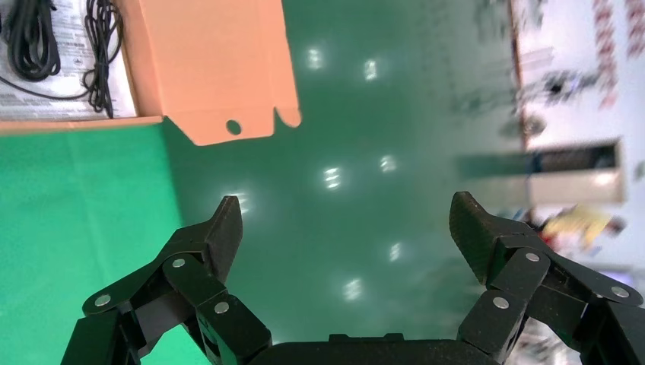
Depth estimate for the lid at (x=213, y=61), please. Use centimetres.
It's roughly 45 centimetres from the lens.
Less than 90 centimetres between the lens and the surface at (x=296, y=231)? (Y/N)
Y.
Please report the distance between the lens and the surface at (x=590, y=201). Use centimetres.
Close to 439 centimetres.
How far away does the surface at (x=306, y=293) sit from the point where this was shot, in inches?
About 26 inches from the camera.
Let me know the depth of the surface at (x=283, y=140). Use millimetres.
That's 629 millimetres.
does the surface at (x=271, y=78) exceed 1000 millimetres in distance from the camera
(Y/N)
N.
